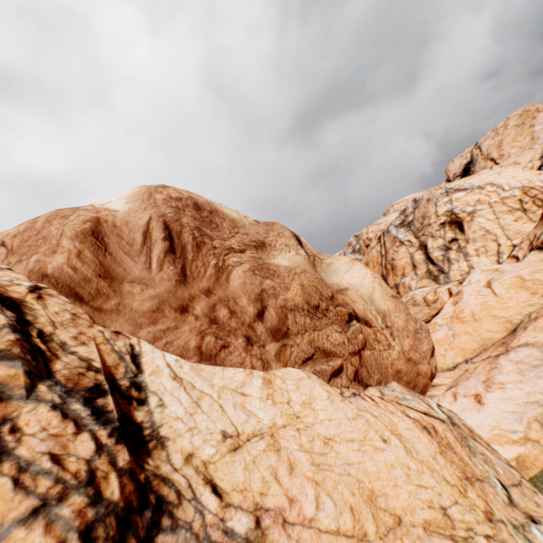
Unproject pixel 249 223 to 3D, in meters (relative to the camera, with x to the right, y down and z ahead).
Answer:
(-1.03, -2.19, 12.42)

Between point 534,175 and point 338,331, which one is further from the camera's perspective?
point 534,175

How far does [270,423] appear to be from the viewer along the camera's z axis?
6762 millimetres

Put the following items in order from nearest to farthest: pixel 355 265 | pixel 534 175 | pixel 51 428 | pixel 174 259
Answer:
1. pixel 51 428
2. pixel 174 259
3. pixel 355 265
4. pixel 534 175

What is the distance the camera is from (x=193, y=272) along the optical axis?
871 centimetres

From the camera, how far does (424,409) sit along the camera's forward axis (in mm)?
8828

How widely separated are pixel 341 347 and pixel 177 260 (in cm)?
646

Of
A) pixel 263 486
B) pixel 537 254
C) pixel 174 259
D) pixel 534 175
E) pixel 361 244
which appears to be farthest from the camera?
pixel 361 244

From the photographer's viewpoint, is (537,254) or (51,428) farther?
(537,254)

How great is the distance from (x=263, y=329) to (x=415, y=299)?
48.8 ft

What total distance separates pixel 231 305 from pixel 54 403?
4831mm

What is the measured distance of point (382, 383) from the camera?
1045cm

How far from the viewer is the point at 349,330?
10.4m

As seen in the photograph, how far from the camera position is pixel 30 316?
5.80 m

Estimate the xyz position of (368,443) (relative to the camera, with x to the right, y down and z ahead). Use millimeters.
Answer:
(2303, 4074, 6438)

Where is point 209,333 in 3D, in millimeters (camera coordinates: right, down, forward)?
(-1790, 1790, 7902)

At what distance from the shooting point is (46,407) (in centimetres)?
432

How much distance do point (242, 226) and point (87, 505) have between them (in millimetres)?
10054

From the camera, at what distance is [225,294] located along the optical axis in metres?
8.67

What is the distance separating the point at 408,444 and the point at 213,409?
15.8 feet

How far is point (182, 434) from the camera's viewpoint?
5.60 meters

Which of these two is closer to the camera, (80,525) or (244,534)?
(80,525)

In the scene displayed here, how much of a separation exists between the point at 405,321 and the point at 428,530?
893 cm
